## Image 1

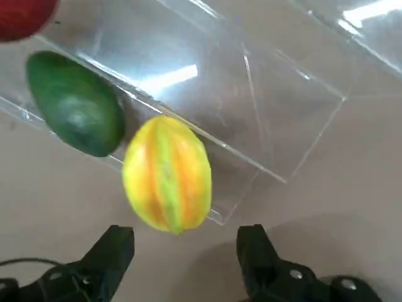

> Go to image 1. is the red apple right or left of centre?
left
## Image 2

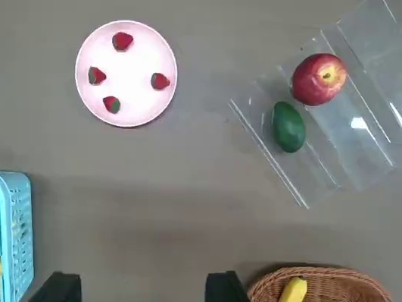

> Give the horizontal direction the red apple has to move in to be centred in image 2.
left
